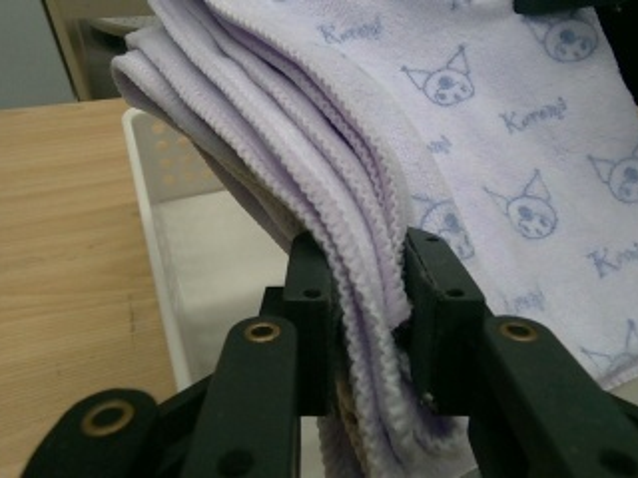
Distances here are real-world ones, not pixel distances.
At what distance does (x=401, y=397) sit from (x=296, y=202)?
47 mm

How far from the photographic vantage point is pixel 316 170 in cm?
9.7

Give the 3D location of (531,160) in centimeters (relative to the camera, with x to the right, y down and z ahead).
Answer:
(8.6, -3.2, 17.4)

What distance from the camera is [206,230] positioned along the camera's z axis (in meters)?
0.341

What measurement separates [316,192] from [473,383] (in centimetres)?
5.0

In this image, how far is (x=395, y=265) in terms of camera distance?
0.095 meters

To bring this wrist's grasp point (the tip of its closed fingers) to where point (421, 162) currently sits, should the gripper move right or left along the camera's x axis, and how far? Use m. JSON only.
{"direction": "right", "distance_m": 0.020}

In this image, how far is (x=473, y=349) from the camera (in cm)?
7.8

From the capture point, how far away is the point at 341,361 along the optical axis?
3.66 inches

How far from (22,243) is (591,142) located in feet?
1.179

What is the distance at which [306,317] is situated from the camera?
0.077 m

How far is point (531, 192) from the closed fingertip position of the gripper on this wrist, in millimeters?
97

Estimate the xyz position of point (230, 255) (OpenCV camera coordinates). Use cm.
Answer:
(-6.6, 1.3, 32.5)

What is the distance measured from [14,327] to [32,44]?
3.931 ft

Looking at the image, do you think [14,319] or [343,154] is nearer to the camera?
[343,154]

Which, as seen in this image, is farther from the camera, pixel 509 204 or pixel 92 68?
pixel 92 68

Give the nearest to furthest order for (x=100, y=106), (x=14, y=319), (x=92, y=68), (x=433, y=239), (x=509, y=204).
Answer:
1. (x=433, y=239)
2. (x=509, y=204)
3. (x=14, y=319)
4. (x=100, y=106)
5. (x=92, y=68)

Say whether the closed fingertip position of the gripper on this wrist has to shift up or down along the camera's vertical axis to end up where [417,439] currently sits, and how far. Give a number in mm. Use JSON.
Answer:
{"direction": "down", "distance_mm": 33}

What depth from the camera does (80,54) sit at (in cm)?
144.7

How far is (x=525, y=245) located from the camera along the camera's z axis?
16.3cm

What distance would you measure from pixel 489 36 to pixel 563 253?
0.093 metres

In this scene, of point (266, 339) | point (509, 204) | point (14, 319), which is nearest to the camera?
point (266, 339)

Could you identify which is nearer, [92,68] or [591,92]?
[591,92]

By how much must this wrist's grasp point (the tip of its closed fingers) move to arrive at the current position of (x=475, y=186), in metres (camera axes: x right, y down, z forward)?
(0.049, -0.028, 0.050)

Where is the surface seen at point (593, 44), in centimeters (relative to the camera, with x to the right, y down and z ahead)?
(11.9, -8.5, 18.6)

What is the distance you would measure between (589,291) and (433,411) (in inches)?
4.53

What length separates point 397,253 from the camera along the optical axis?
98 mm
